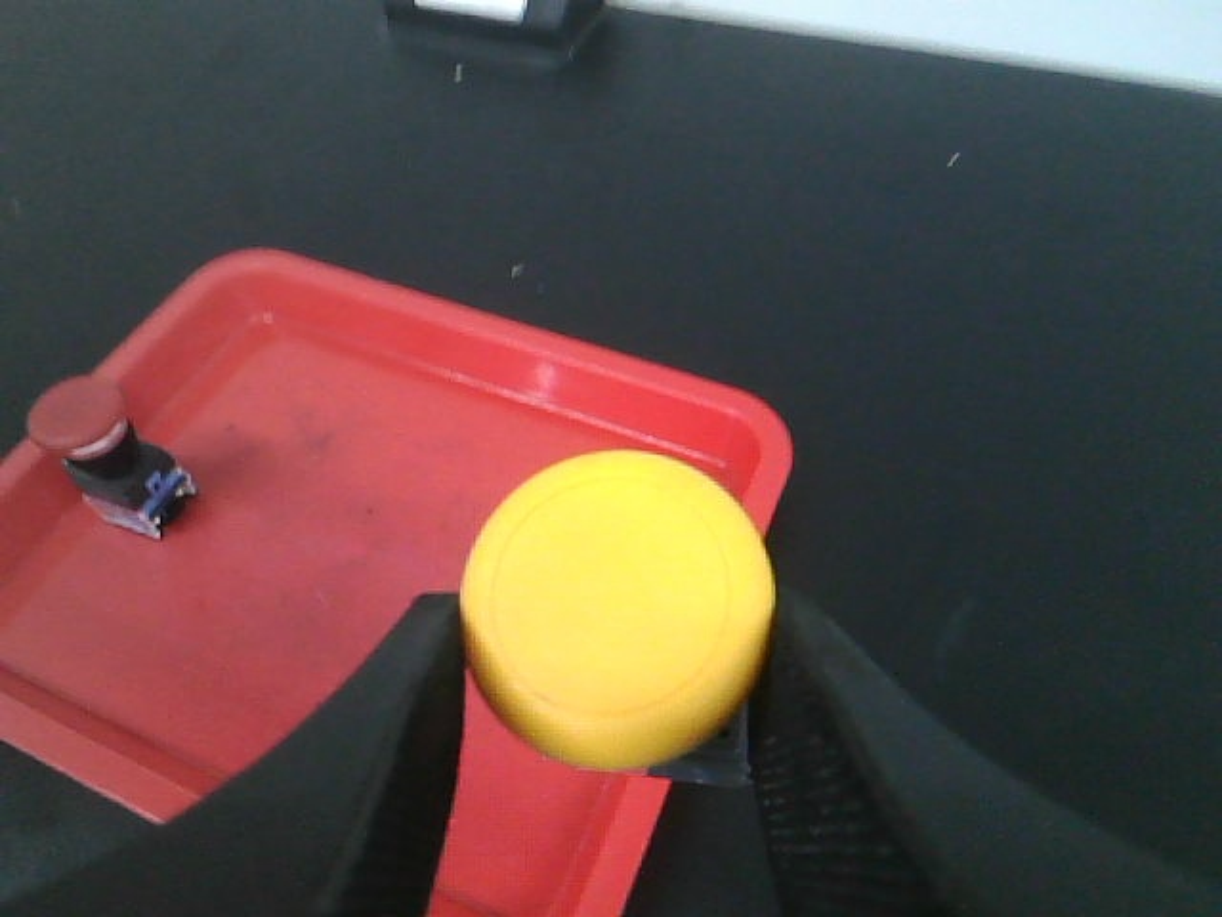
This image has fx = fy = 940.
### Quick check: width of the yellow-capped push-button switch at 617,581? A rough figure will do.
4 cm

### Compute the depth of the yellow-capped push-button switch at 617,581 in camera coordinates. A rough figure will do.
11 cm

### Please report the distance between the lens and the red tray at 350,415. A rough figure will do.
48 cm

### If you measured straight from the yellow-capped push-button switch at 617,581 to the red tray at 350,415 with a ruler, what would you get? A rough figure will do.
40 cm

